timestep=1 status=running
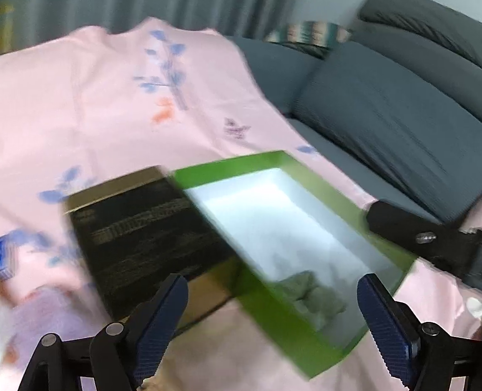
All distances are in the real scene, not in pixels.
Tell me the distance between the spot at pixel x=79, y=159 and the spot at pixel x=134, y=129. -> 13.4 cm
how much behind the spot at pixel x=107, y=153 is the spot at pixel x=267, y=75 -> 33.2 cm
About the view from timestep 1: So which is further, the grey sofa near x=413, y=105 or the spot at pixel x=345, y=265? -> the grey sofa near x=413, y=105
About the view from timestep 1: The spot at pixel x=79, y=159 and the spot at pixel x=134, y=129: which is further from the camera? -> the spot at pixel x=134, y=129
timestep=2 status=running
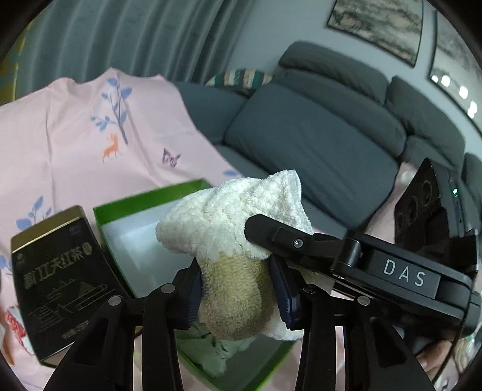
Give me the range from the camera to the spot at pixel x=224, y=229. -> 10.5 cm
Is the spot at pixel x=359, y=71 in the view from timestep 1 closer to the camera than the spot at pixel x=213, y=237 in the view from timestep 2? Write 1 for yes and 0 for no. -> 0
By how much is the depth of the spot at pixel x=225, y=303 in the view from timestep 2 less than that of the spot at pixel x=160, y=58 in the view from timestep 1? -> 42.7 cm
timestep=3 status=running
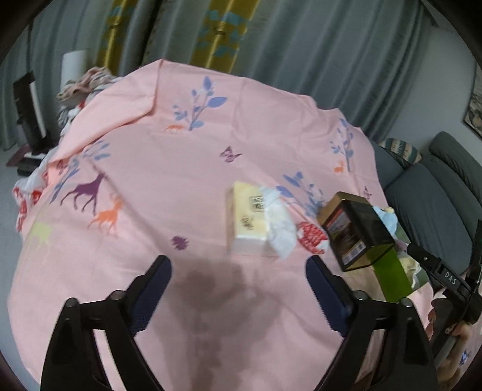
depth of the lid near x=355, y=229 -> 30.1 cm
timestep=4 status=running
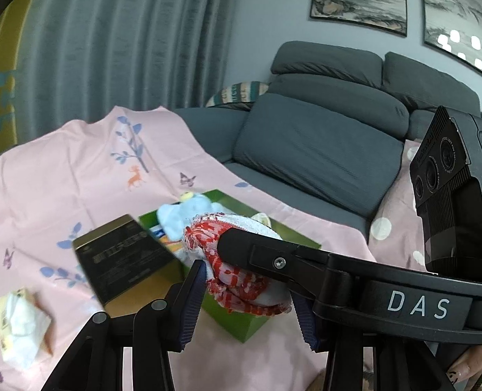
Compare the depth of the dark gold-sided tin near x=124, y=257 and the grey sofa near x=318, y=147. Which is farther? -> the grey sofa
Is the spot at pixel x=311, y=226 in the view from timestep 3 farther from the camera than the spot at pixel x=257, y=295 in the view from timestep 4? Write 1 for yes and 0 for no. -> 1
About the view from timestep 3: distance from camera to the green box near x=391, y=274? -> 29.0 cm
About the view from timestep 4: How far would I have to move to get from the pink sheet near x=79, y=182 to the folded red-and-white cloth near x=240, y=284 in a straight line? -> 61.6 cm
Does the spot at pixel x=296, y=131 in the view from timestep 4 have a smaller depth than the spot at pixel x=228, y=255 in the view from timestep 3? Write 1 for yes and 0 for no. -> 0
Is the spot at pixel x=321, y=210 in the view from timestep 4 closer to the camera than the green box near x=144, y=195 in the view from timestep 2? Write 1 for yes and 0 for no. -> 0
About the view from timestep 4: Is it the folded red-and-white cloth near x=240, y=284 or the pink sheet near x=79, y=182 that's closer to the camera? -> the folded red-and-white cloth
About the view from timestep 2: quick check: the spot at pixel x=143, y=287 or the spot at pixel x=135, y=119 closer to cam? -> the spot at pixel x=143, y=287
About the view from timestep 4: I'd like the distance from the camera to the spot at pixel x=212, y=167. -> 70.4 cm
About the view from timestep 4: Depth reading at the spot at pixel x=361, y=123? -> 71.6 cm
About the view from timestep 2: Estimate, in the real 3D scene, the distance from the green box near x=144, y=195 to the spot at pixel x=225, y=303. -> 21.6 cm
